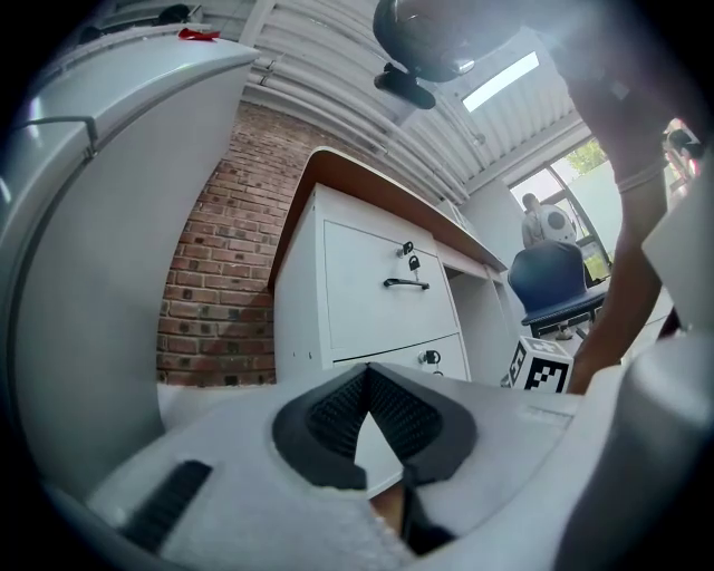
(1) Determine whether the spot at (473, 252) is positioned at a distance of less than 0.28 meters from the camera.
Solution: no
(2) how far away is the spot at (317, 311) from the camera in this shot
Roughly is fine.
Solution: 0.18 meters, roughly.
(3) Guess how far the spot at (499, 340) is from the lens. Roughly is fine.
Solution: Somewhere near 0.63 meters.
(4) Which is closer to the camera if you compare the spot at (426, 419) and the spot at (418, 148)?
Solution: The spot at (426, 419).
